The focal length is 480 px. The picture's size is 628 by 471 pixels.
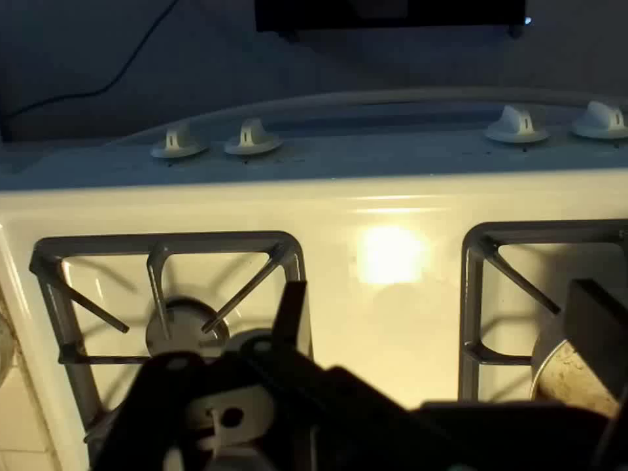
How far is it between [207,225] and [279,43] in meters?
0.908

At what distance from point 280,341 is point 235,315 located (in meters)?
0.377

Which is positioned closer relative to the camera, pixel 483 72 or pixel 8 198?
pixel 8 198

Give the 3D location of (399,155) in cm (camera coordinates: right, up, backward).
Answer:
(7.9, 7.3, -43.5)

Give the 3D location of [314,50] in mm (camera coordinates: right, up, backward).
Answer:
(3, 460, -1200)

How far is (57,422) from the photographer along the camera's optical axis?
0.553m

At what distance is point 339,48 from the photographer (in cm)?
118.7

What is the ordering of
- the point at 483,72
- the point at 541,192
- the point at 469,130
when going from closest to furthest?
the point at 541,192
the point at 469,130
the point at 483,72

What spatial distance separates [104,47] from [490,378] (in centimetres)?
130.3

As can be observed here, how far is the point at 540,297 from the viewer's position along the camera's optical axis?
14.96 inches

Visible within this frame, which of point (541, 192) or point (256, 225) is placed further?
point (256, 225)

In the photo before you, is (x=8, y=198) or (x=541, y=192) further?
(x=8, y=198)

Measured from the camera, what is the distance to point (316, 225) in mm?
427

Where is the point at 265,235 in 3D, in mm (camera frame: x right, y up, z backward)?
(-43, 0, -432)

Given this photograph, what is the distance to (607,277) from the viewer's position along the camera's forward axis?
0.393m

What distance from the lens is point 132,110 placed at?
1358 mm

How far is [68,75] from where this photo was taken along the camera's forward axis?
137.4cm

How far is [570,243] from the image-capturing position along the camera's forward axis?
388mm

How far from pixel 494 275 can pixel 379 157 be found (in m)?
0.149

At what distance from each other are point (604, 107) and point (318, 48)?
2.936 feet

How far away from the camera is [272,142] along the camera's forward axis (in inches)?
18.67

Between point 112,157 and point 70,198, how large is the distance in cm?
8.0

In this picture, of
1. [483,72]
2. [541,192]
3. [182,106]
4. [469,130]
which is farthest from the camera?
[182,106]
